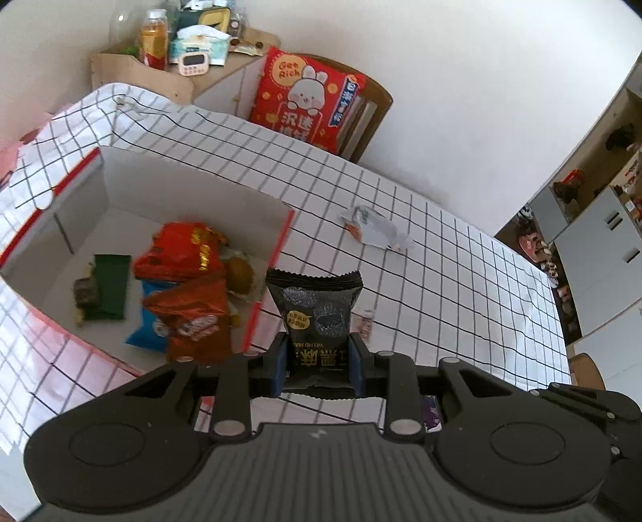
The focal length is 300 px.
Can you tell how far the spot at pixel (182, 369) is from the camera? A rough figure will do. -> 8 cm
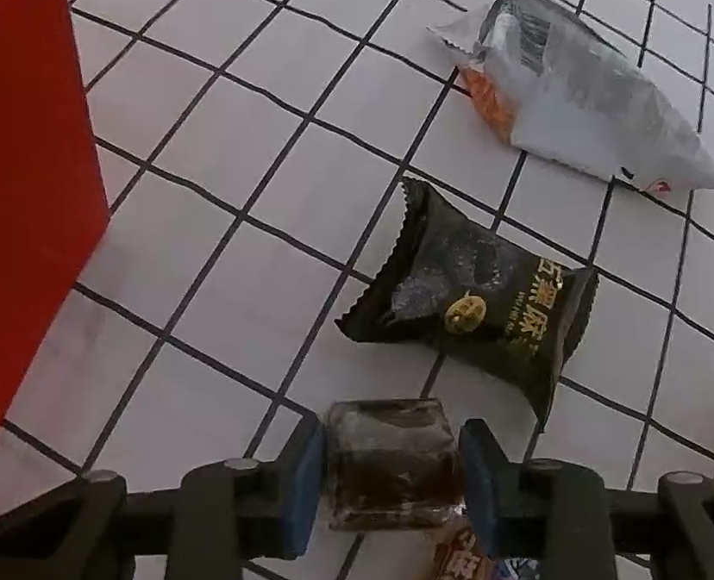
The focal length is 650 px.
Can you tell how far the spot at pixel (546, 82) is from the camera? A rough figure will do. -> 23 cm
